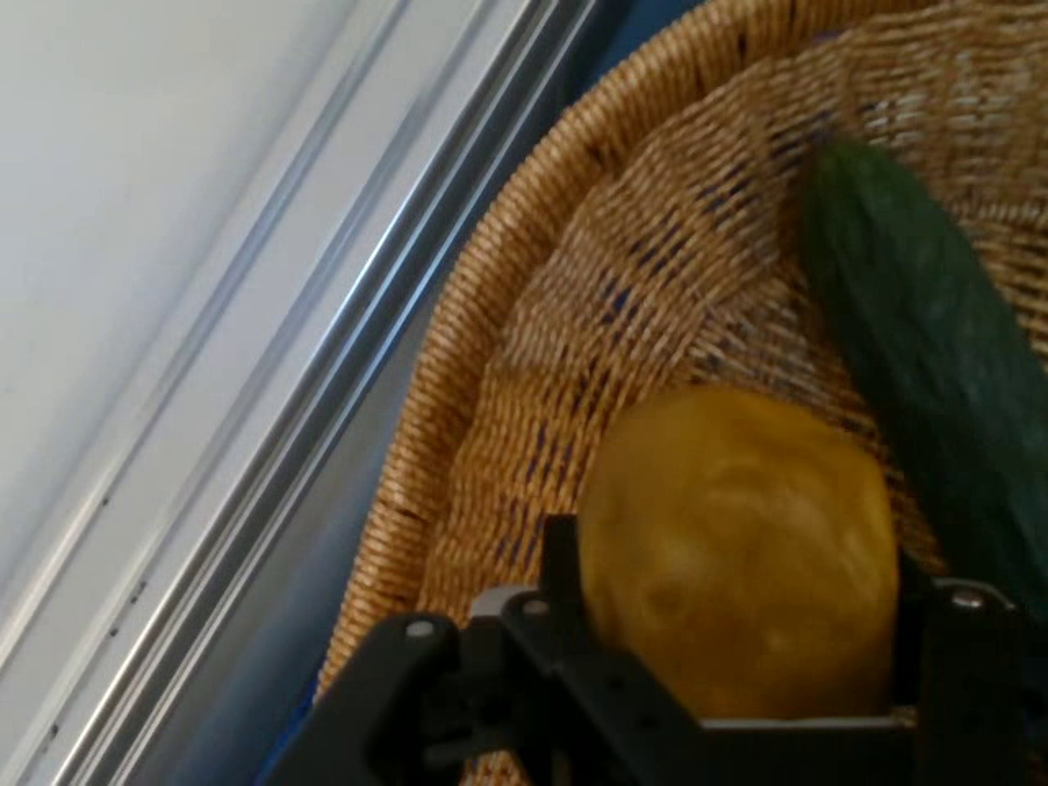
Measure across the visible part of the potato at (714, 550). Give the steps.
True size ≈ 4.6 cm
Edge pixels: (578, 548), (897, 554)
Size in pixels = √((897 - 578)² + (554 - 548)²) = 319 px
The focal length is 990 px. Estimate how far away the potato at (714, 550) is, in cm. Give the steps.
Distance from the camera = focal length · true size / size in pixels = 990 · 4.6 / 319 = 14.3 cm
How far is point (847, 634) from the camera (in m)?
0.135
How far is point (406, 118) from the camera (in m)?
0.389
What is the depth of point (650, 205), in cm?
26.8
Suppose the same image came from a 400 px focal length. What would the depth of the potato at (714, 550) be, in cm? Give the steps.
Distance from the camera = focal length · true size / size in pixels = 400 · 4.6 / 319 = 5.8 cm
